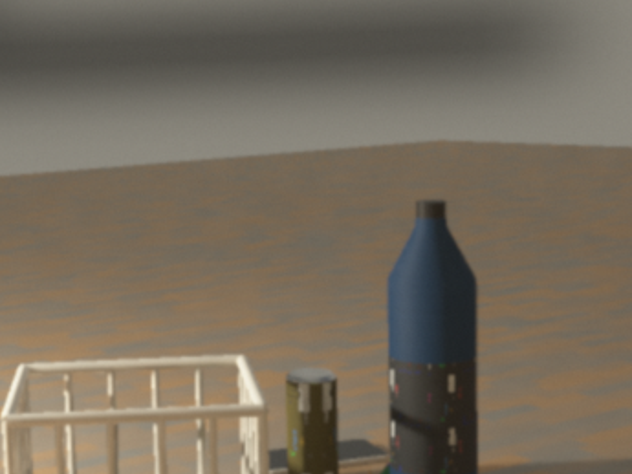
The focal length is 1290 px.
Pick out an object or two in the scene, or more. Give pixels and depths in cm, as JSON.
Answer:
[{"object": "can", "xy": [312, 434], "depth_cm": 132.7}]

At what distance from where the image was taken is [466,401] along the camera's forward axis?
4.279ft

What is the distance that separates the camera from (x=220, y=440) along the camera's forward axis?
1.57 meters

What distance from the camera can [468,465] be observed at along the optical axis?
1.31m

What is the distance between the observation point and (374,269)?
2.87 metres

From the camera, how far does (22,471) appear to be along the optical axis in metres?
1.23

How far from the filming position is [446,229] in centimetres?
130.4

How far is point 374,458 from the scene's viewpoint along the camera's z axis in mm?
1477
